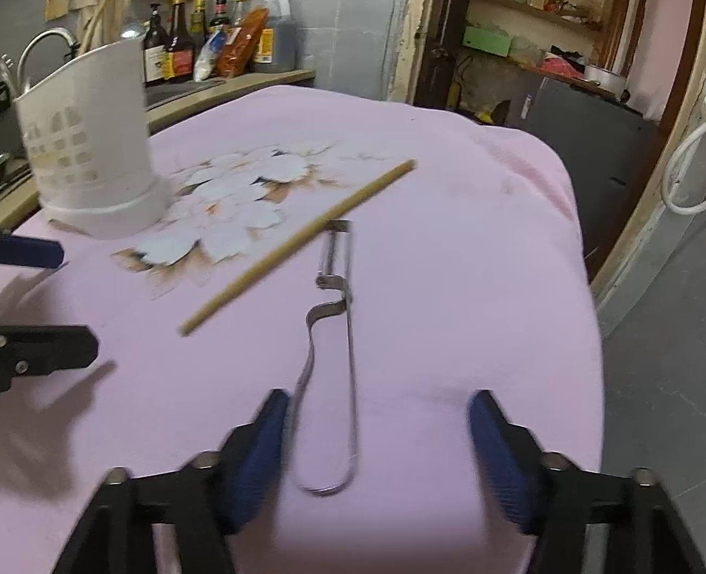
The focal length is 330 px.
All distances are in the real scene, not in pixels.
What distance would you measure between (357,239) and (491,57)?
2005 millimetres

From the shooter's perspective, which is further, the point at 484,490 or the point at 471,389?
the point at 471,389

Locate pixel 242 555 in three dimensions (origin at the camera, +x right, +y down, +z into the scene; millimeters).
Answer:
(-38, 85, 76)

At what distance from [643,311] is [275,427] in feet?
3.311

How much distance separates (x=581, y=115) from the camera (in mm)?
788

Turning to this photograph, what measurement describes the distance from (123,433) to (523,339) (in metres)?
0.185

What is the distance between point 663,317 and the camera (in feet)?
1.848

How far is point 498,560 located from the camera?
0.248 ft

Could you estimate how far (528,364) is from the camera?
0.135m

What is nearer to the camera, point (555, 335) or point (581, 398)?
point (581, 398)

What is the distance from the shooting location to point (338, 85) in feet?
2.446

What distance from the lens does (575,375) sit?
131 mm

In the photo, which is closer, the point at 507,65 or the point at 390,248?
the point at 390,248

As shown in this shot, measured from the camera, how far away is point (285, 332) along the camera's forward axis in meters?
0.143

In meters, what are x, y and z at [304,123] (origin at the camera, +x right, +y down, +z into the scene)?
(-0.058, -0.188, 0.346)

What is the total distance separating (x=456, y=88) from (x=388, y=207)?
1661mm

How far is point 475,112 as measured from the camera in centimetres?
169.8

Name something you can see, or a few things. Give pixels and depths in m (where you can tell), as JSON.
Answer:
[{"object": "metal peeler", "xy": [334, 358], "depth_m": 0.134}, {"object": "sink tap", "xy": [30, 45]}, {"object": "single wooden chopstick", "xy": [298, 242], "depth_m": 0.190}]
